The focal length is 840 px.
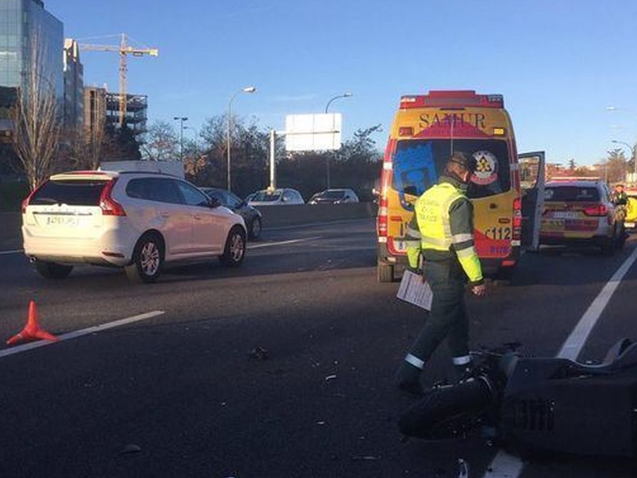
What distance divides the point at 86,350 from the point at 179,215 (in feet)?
18.1

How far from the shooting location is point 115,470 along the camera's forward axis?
181 inches

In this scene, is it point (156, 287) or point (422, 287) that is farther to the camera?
point (156, 287)

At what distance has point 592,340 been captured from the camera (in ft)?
27.2

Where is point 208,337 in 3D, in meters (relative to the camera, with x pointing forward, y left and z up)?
(8.35, 1.10, -0.98)

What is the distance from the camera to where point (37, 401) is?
5.91 metres

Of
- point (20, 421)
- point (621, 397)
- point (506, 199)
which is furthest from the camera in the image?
point (506, 199)

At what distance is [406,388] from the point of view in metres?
6.06

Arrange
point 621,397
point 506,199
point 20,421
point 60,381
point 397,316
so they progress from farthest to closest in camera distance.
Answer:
point 506,199
point 397,316
point 60,381
point 20,421
point 621,397

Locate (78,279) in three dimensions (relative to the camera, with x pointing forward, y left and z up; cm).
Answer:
(1292, 372, -63)

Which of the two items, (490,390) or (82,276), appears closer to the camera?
(490,390)

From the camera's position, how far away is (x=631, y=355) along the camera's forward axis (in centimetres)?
482

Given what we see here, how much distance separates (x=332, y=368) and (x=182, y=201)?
6799 mm

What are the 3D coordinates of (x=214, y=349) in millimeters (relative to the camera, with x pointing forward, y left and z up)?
(7800, 967, -1026)

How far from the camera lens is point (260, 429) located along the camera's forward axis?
5.41 metres

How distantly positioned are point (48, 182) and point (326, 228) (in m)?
18.0

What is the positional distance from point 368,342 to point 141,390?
2.63m

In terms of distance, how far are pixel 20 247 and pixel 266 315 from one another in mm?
11870

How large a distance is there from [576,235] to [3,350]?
13868 mm

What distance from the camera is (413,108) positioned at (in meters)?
12.0

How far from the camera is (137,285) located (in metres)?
12.1

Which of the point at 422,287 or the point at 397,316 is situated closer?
the point at 422,287

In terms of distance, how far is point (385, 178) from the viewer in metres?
11.8
